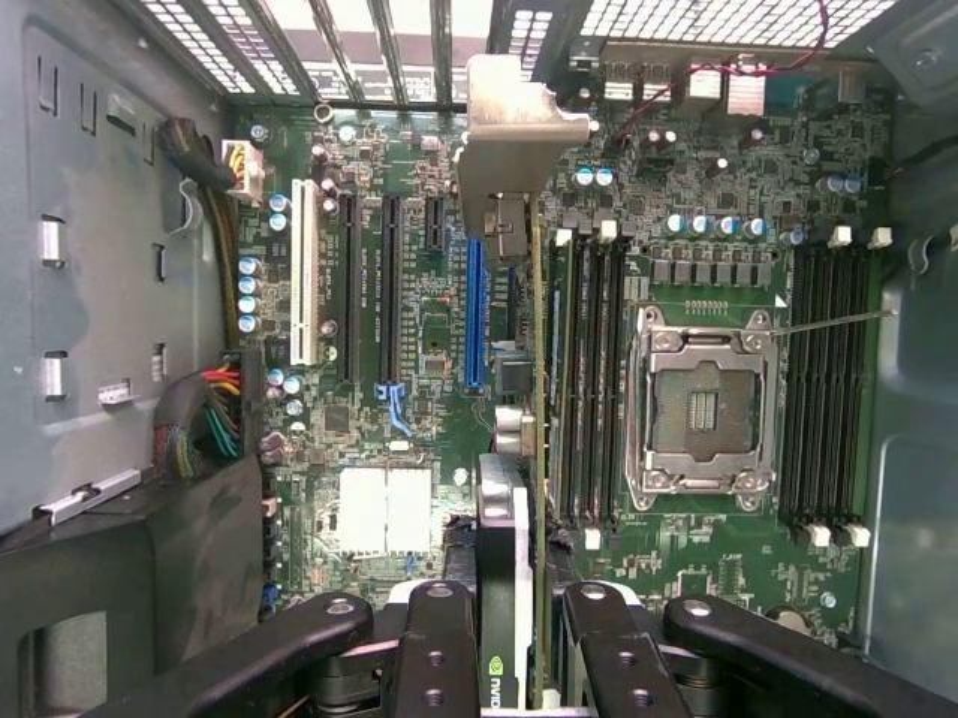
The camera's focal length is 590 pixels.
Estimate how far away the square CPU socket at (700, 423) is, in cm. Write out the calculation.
Physical size ≈ 8.3 cm
Opposite edges: (698, 493), (704, 328)
Size in the image = √((704 − 698)² + (493 − 328)²) = 165 px
Distance = focal length × physical size / size in the image = 590 × 8.3 / 165 = 29.7 cm
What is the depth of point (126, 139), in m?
0.201
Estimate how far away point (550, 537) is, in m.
0.147
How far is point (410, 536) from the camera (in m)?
0.292
